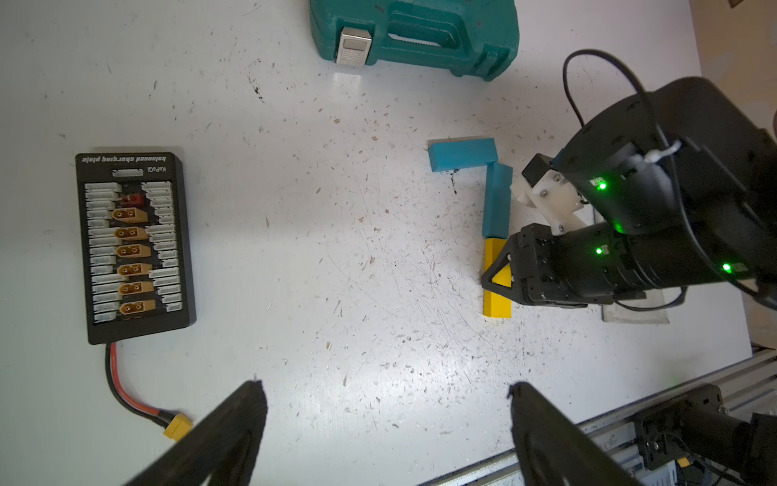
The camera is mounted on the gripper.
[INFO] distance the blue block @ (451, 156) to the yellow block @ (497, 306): 181 mm.
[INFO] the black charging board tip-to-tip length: 142 mm.
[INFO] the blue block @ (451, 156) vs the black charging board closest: The black charging board.
